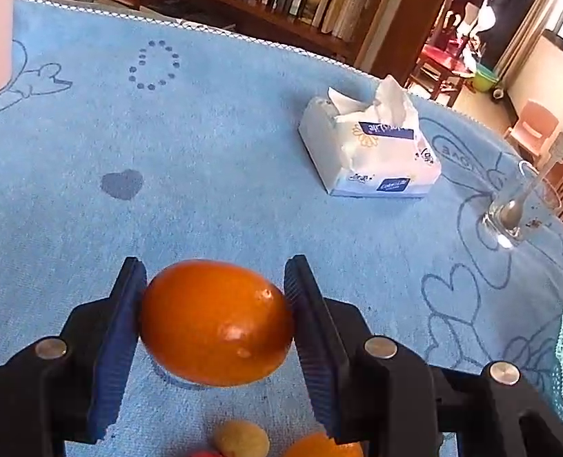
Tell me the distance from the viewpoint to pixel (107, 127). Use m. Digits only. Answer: 0.323
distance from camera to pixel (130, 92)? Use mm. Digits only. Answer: 362
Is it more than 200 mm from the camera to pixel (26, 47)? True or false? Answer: true
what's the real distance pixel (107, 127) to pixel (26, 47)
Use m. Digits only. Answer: 0.152
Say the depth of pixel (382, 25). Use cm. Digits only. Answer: 131.2
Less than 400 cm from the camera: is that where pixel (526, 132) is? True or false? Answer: true
